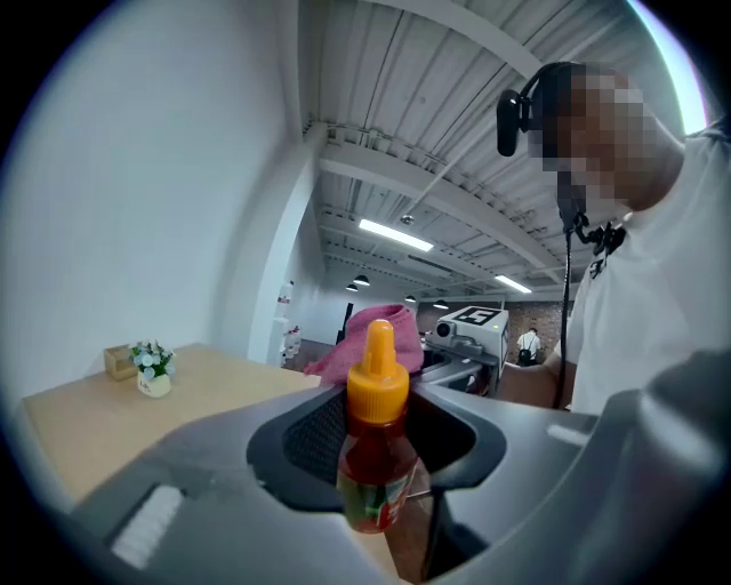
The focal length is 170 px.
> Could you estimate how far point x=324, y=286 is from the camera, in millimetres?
4227
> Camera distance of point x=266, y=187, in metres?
1.139
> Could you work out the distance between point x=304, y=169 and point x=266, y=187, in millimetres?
362
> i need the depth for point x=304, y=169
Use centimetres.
124.7
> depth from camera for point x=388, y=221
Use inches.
116.8
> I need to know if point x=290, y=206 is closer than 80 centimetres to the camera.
No
